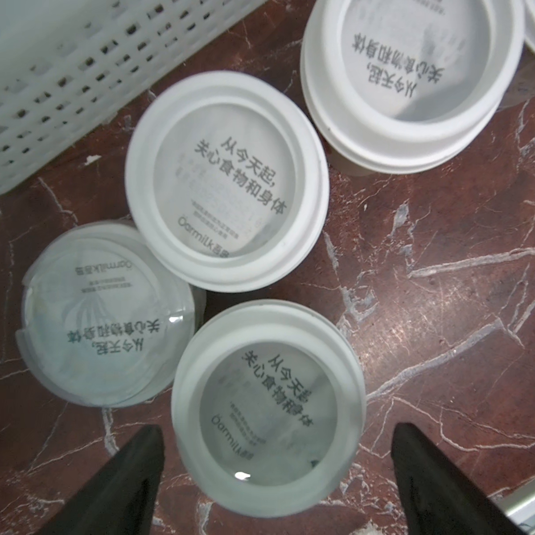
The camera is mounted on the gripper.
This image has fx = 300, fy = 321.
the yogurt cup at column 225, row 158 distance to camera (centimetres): 10.8
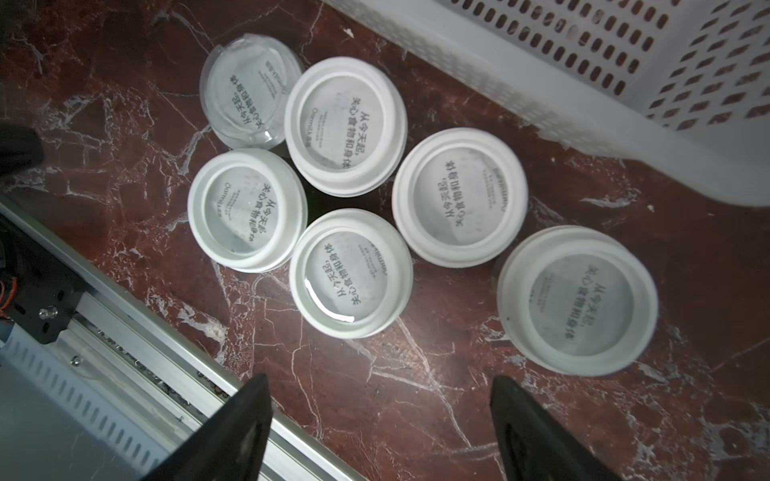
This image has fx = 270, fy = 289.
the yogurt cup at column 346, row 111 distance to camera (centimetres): 15.7
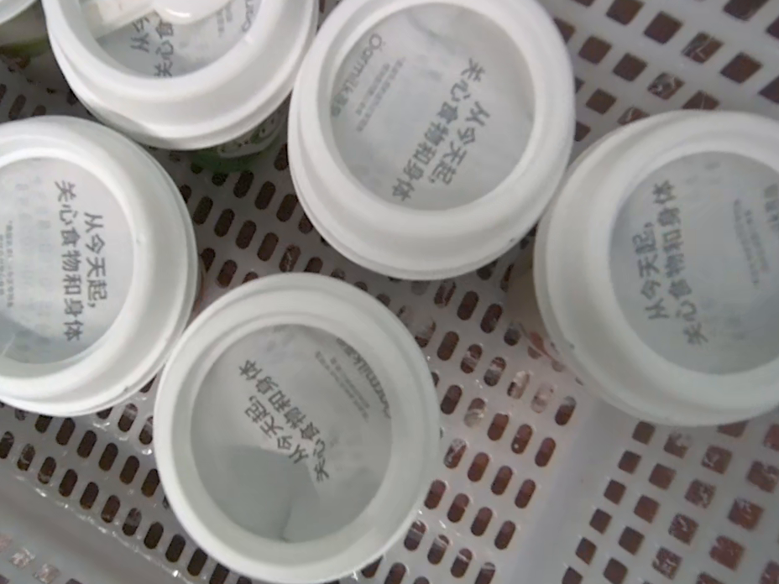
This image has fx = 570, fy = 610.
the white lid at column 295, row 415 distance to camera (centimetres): 14.2
